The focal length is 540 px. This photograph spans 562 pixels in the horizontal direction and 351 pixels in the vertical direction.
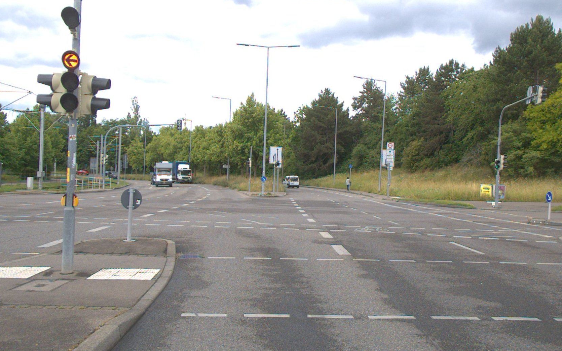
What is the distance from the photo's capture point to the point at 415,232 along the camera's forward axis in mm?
15601

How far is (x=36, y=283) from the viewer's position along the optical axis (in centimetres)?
742

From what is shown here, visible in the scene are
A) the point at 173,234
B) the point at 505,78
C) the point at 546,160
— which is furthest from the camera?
the point at 505,78

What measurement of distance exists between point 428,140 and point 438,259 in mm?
63879

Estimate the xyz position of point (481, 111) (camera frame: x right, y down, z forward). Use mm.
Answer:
(22651, -6918, 60921)

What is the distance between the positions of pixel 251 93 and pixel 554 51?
32.1 meters

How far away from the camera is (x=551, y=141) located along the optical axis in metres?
47.3

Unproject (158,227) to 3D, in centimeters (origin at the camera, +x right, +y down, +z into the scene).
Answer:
(-354, 142, 1582)

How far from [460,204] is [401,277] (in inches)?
1075

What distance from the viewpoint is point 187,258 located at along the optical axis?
10122mm

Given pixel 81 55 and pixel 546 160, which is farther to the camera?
pixel 546 160

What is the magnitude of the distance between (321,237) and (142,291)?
7251 millimetres

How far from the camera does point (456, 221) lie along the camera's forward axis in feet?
67.5

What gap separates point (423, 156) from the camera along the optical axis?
71058 millimetres

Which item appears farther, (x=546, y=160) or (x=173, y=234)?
(x=546, y=160)

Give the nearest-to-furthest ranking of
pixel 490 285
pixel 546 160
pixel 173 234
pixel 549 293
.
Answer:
1. pixel 549 293
2. pixel 490 285
3. pixel 173 234
4. pixel 546 160

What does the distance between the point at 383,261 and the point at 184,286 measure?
397cm

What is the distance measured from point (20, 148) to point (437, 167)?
5644 cm

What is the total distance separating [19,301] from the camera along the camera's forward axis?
20.8ft

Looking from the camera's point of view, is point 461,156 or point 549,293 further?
point 461,156

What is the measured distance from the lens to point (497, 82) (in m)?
56.7

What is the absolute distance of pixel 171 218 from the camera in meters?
19.4

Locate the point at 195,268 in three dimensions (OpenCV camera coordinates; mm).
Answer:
(-1403, 1454, 8925)
